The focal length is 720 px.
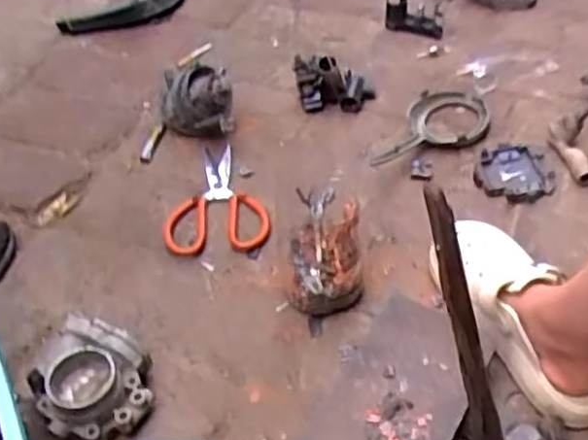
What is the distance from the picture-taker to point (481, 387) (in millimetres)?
595

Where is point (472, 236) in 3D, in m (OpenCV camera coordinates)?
(0.202, 0.019, 0.804)

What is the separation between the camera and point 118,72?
1117mm

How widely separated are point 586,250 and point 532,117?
0.866 ft

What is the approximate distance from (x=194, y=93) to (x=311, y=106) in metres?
0.18

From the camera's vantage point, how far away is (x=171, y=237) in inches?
34.64

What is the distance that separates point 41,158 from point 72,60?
0.21 metres

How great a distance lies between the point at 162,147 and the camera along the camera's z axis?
982 millimetres

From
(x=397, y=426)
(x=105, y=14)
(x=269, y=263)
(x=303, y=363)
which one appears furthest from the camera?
(x=105, y=14)

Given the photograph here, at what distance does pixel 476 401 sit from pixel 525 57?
2.261 ft

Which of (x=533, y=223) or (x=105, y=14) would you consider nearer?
(x=533, y=223)

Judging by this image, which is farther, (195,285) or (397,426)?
(195,285)

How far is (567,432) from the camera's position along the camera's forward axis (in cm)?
70.6

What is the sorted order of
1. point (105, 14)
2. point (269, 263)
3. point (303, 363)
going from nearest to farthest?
point (303, 363), point (269, 263), point (105, 14)

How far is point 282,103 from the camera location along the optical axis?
1.04 metres

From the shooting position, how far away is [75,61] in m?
1.12

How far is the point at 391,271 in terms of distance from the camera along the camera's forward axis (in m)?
0.84

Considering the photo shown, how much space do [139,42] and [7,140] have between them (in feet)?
0.87

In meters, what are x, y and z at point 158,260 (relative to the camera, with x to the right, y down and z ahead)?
(-0.162, 0.049, 0.868)

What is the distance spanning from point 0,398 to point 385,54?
77.3cm

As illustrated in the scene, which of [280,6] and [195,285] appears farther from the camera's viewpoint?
[280,6]

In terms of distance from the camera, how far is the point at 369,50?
1129 millimetres

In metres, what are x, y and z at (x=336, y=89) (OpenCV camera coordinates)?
(0.063, -0.190, 1.037)
